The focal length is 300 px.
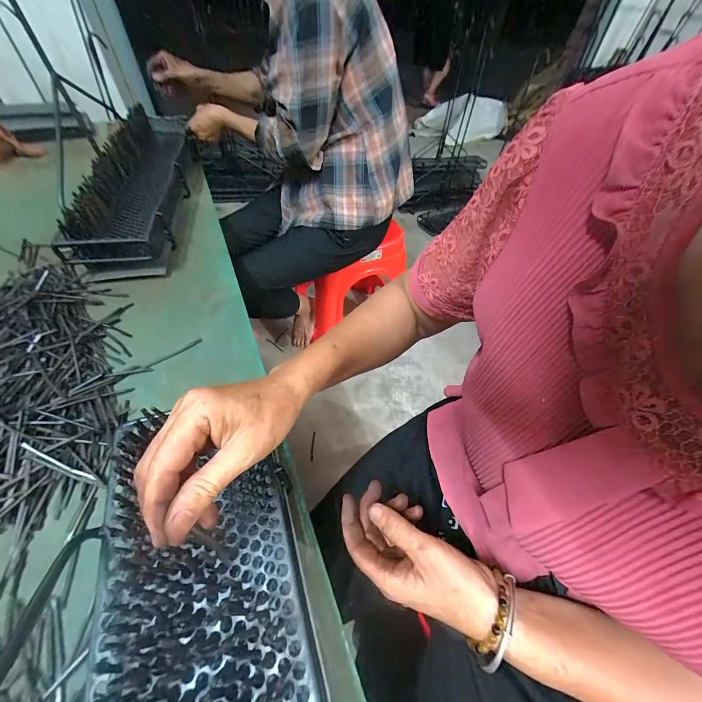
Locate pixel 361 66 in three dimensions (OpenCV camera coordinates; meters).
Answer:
(0.020, -0.564, 0.598)

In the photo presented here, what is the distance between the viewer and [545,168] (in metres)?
0.189

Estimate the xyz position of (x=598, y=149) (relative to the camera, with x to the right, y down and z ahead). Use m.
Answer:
(0.136, -0.111, 0.166)

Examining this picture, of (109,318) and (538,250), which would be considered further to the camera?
(109,318)

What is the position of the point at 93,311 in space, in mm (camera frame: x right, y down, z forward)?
(-430, -66, 504)

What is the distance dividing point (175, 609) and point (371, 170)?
2.591 feet

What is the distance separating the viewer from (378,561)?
9.89 inches

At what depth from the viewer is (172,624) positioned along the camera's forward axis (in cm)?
21.5

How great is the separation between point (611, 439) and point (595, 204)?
0.138m

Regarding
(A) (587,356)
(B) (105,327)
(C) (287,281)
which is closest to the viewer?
(A) (587,356)

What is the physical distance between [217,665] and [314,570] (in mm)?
120

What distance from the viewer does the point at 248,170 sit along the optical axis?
1881 millimetres

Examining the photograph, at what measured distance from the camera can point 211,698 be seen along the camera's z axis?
19.6 centimetres

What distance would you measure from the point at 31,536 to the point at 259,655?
0.291 metres

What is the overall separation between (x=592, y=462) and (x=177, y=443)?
0.858 ft

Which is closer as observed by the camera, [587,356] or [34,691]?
[587,356]

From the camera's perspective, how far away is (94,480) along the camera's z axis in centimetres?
34.5

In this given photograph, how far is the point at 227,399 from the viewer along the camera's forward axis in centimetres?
19.8

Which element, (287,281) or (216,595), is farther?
(287,281)

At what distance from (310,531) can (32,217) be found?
914 millimetres

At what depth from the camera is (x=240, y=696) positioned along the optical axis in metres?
0.197

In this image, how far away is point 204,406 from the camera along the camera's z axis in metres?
0.188

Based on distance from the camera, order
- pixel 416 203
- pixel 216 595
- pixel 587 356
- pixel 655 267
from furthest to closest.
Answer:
pixel 416 203
pixel 216 595
pixel 587 356
pixel 655 267
